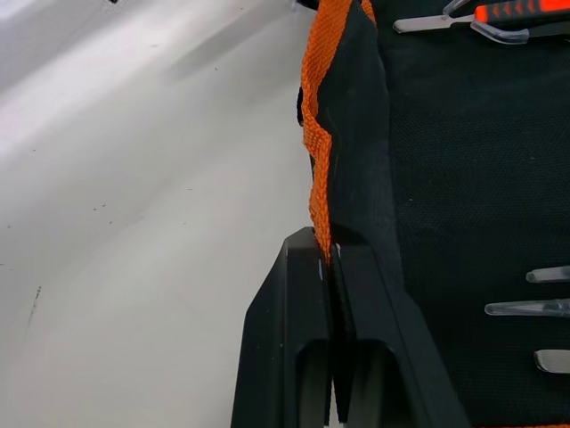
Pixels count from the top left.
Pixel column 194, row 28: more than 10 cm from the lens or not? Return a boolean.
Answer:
True
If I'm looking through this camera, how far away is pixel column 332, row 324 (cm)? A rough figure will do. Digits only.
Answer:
6
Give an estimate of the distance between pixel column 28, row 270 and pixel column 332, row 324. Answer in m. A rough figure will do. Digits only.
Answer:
0.15
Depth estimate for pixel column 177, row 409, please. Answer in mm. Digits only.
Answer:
118
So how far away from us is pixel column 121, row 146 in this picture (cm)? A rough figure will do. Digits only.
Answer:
18
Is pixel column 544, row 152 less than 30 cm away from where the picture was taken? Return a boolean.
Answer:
True
